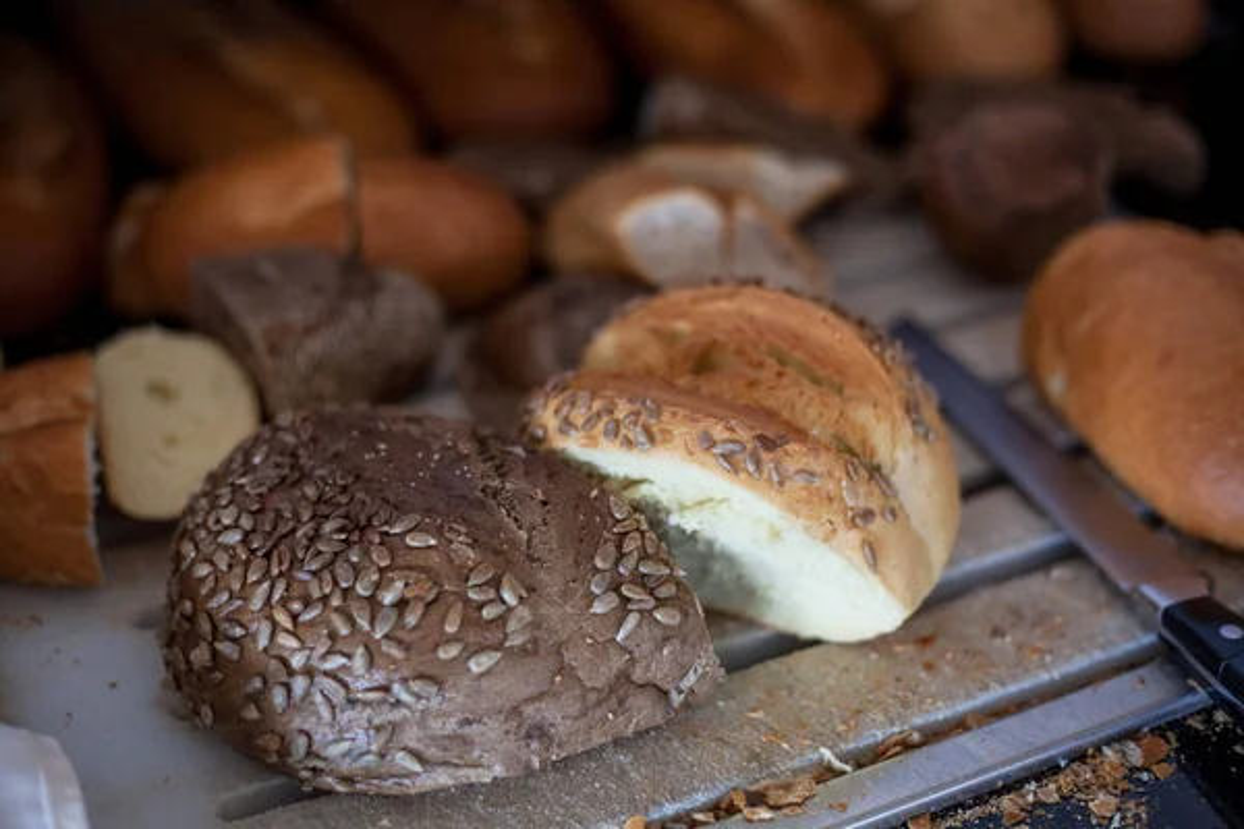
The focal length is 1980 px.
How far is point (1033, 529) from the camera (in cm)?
63.7
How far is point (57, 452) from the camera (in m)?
0.587
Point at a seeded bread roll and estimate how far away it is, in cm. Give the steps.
Pixel: (421, 608)
Opposite edges: (173, 579), (708, 641)
Span in pixels = √((708 - 173)² + (641 - 579)²) = 539 px
Physical span ≈ 14.5 cm
Depth = focal length × physical span / span in pixels = 1980 × 14.5 / 539 = 53.3 cm
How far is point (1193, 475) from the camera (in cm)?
60.7
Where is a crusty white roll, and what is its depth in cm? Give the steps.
Pixel: (770, 456)
Opposite edges: (591, 345), (944, 564)
Span in pixels = √((944 - 591)² + (564 - 345)²) = 415 px
Physical span ≈ 12.0 cm
Depth = focal length × physical span / span in pixels = 1980 × 12.0 / 415 = 57.3 cm
